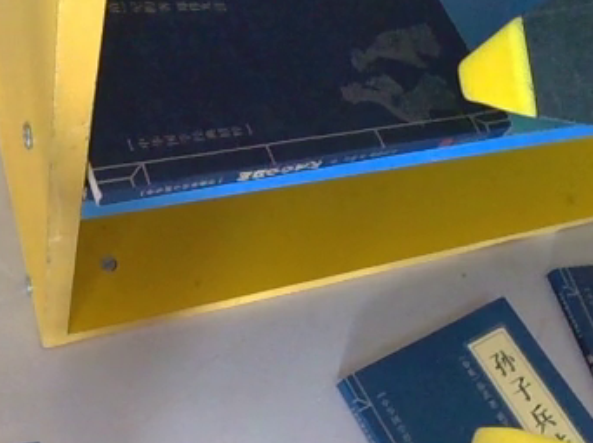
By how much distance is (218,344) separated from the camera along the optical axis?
384mm

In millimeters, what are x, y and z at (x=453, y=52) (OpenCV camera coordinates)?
(70, -77, 319)

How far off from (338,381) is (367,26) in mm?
200

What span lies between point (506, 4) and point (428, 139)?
4.55 inches

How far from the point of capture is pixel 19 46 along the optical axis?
0.780ft

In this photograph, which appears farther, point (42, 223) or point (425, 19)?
point (425, 19)

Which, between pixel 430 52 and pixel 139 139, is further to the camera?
pixel 430 52

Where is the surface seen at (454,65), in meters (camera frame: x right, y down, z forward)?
(0.070, -0.070, 0.315)

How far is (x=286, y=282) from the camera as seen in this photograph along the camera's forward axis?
0.409 m

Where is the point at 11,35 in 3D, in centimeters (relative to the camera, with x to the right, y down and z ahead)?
(-11.3, -7.4, 26.0)

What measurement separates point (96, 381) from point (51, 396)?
2.4 centimetres

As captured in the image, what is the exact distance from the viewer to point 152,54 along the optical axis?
0.252 m

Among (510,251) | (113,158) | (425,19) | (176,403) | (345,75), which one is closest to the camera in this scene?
(113,158)

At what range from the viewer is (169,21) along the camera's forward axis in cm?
26.3

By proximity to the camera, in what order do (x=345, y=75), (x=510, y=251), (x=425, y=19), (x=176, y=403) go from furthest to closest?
(x=510, y=251) > (x=176, y=403) > (x=425, y=19) > (x=345, y=75)

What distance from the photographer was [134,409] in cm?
35.1

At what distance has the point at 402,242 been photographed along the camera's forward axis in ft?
1.485

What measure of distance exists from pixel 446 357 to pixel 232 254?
14.0cm

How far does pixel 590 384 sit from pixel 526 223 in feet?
0.372

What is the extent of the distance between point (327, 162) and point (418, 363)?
18.6 centimetres

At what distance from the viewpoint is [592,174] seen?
0.544 metres

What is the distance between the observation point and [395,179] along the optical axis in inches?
18.82

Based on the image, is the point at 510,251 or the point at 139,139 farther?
the point at 510,251
